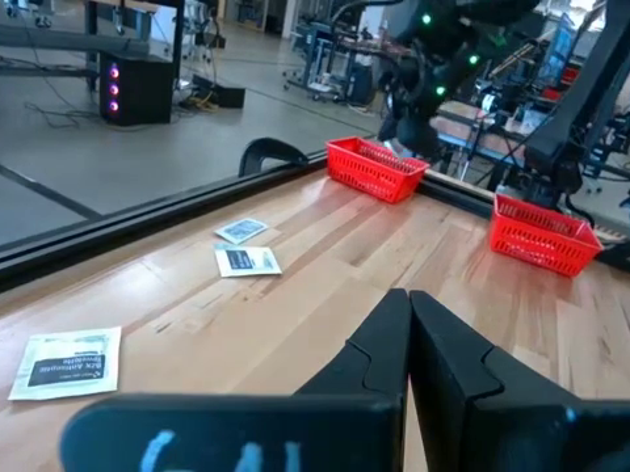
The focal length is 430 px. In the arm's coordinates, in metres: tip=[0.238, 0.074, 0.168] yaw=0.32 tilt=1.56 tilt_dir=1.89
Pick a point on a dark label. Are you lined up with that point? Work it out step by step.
Dark label: pixel (80, 367)
Spot straight below the gripper: below the image
Gap right in the image ≈ -0.158 m
Gap up in the image ≈ 0.117 m
Image right, in the arm's axes = (cos(yaw), sin(yaw)) = (cos(0.32), sin(0.32)) = (0.949, 0.315)
Image up, in the arm's axes = (-sin(yaw), cos(yaw)) = (-0.315, 0.949)
Move = gap right × image right + gap up × image up = -0.158 × (0.949, 0.315) + 0.117 × (-0.315, 0.949) = (-0.187, 0.061) m
Goal = tip + move = (0.238, 0.074) + (-0.187, 0.061) = (0.051, 0.135) m
Distance to move = √((-0.187)² + 0.061²) = 0.197 m
Lined up (within 0.02 m)? 0.197 ≥ 0.02, so no
